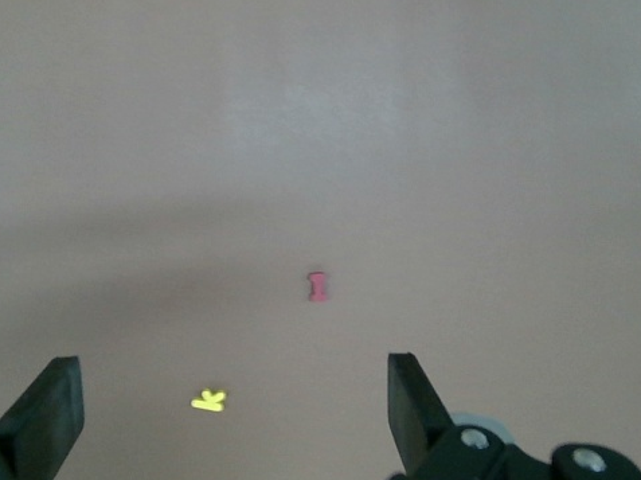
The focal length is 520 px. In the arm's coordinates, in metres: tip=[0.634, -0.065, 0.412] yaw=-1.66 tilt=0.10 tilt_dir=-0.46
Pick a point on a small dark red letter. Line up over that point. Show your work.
Small dark red letter: pixel (319, 285)
Going straight down, the gripper lands at: (243, 219)
Offset right in the picture ≈ 0.084 m
Offset up in the picture ≈ -0.077 m
Picture right, in the arm's axes = (cos(yaw), sin(yaw)) = (cos(-1.66), sin(-1.66)) = (-0.089, -0.996)
Picture up, in the arm's axes = (-sin(yaw), cos(yaw)) = (0.996, -0.089)
Move = offset right * picture right + offset up * picture up = 0.084 * (-0.089, -0.996) + (-0.077) * (0.996, -0.089) = (-0.084, -0.077) m
New position = tip + move = (0.634, -0.065) + (-0.084, -0.077) = (0.550, -0.142) m
Length of the move = sqrt((-0.084)^2 + (-0.077)^2) = 0.114 m
Lined up to begin with (within 0.02 m)? 0.114 >= 0.02, so no
